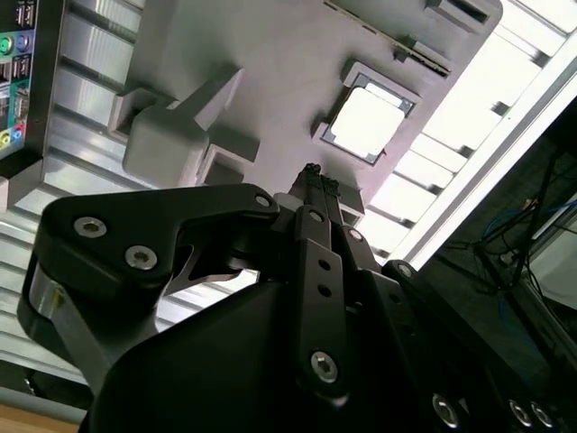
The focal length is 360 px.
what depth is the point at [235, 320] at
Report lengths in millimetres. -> Around 72 mm.
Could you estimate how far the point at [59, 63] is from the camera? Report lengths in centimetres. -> Around 26.8 cm.
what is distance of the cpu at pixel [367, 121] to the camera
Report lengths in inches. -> Around 10.2 in.
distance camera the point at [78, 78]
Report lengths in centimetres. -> Around 27.2 cm.
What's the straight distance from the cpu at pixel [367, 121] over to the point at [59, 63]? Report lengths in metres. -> Around 0.235 m.
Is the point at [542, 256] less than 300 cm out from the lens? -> Yep.
